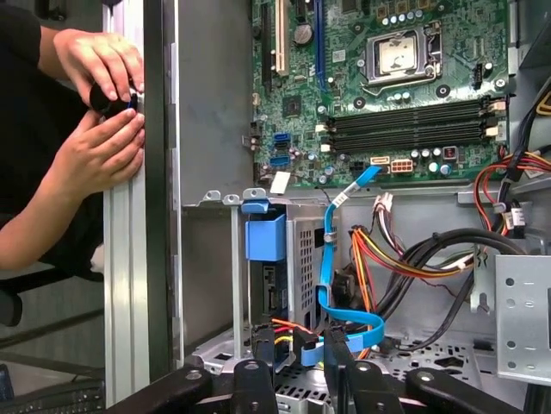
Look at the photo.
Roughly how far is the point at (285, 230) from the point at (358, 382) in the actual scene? Approx. 5.4 inches.
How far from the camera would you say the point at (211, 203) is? Approx. 10.0 inches.
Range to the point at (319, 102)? Approx. 14.0 inches.
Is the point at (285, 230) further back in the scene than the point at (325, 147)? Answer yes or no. No.
